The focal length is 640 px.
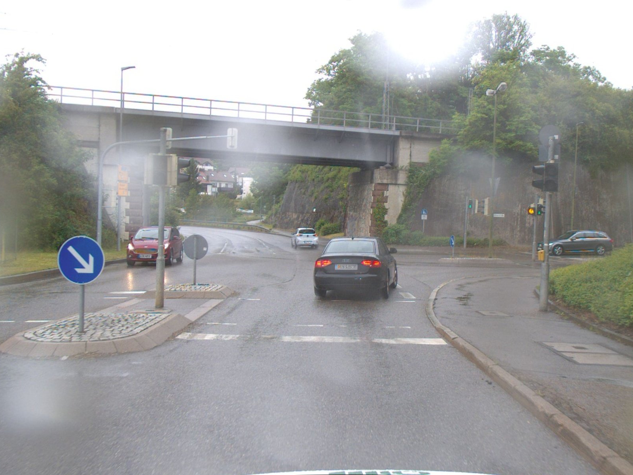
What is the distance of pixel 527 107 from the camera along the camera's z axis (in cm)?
4330

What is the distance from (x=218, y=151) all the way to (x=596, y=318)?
125 feet

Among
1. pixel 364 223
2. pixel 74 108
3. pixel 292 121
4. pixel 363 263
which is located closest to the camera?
pixel 363 263

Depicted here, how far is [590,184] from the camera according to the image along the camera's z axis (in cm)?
4276

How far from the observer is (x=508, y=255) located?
122ft

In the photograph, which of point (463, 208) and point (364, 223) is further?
point (364, 223)

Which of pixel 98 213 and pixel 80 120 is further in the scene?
pixel 80 120

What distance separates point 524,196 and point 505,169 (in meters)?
2.32

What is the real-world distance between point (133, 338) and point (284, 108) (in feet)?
127

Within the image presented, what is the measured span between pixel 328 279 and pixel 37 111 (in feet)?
83.8

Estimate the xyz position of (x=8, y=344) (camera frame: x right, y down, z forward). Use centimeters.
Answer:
(-380, 126, 807)

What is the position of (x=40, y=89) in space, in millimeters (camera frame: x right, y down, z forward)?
(-16604, -8533, 39315)

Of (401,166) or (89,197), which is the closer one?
(89,197)

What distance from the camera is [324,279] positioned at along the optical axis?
1414 centimetres

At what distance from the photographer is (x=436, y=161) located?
4563cm

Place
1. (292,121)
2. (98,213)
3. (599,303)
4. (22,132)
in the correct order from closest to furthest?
(599,303)
(22,132)
(98,213)
(292,121)

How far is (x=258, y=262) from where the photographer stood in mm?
30446

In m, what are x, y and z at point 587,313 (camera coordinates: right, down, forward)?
(4.89, 1.30, 11.31)

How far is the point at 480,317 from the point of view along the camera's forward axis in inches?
458

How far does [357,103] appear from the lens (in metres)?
76.6

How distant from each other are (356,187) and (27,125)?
2723 cm

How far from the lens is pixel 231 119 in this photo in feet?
148

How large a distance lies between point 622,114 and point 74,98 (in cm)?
3755
